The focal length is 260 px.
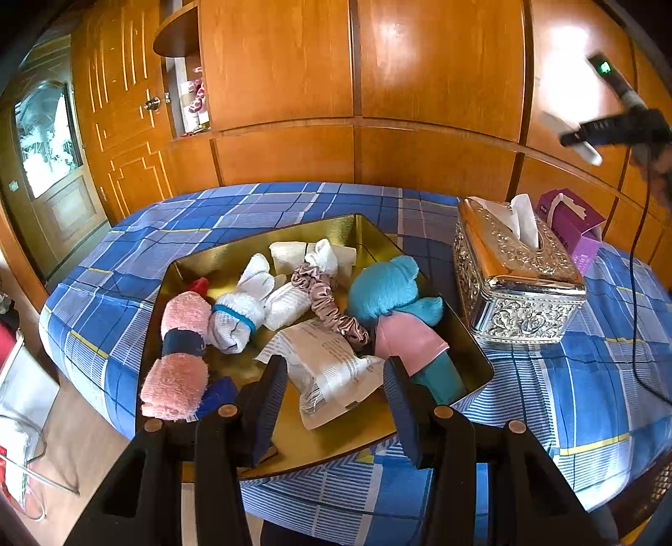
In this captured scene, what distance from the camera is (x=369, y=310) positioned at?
224 mm

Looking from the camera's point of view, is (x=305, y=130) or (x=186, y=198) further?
(x=186, y=198)

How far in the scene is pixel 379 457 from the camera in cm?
17.0

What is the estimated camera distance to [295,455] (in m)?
0.17

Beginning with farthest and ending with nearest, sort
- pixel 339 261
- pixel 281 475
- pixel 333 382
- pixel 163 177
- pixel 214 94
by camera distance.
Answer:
pixel 163 177, pixel 214 94, pixel 339 261, pixel 333 382, pixel 281 475

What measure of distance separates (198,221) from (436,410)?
558 mm

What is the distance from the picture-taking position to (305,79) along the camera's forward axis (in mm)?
419

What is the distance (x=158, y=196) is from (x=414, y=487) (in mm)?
1607

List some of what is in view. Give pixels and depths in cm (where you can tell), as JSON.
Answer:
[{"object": "mauve scrunchie", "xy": [331, 306], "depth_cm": 23.0}, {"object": "pink rolled towel", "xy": [181, 357], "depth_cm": 17.5}, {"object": "ornate silver tissue box", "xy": [516, 273], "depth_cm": 17.3}, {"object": "teal plush toy", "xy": [390, 294], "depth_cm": 22.0}, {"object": "black cable", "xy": [634, 294]}, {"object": "gold tray", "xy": [360, 229], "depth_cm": 35.1}]

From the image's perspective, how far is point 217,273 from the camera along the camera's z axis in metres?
0.33

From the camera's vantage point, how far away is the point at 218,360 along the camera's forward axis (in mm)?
234

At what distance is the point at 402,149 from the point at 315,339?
48.7cm

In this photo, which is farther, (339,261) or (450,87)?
(450,87)

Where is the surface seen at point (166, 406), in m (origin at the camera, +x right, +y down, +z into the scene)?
(-0.118, 0.081, 0.141)

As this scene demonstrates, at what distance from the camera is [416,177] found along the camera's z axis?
0.53 metres

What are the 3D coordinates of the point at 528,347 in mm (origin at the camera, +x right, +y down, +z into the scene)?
(216, 61, 221)

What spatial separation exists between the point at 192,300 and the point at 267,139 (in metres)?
0.50

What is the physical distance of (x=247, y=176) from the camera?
0.62 meters
